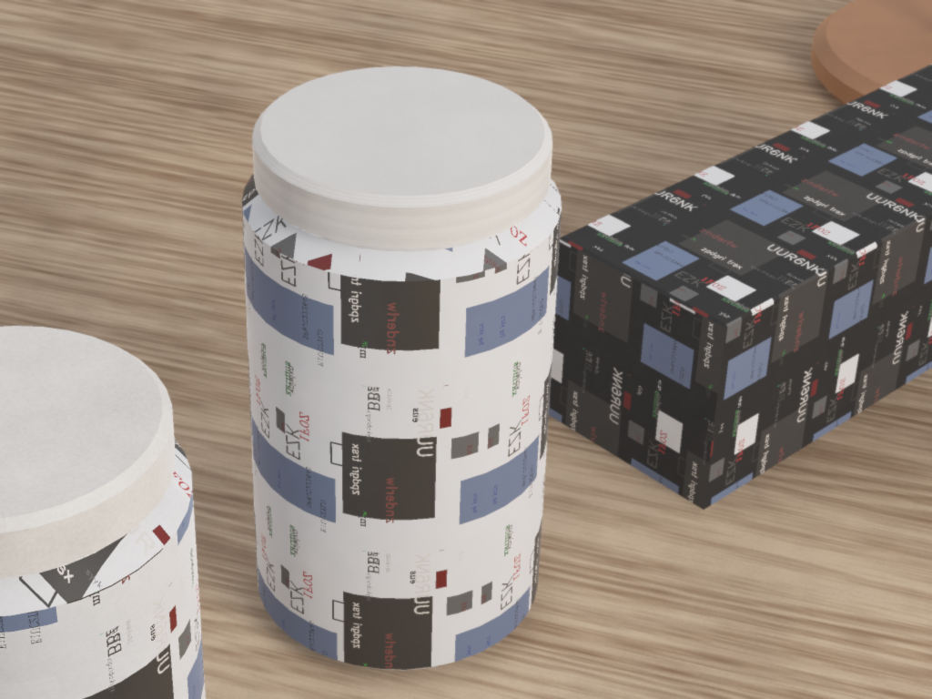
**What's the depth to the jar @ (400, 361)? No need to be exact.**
0.47 meters

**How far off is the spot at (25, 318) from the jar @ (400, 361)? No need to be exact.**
0.25 meters

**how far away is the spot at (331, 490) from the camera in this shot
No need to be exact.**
0.49 meters

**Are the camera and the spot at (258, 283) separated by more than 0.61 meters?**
no

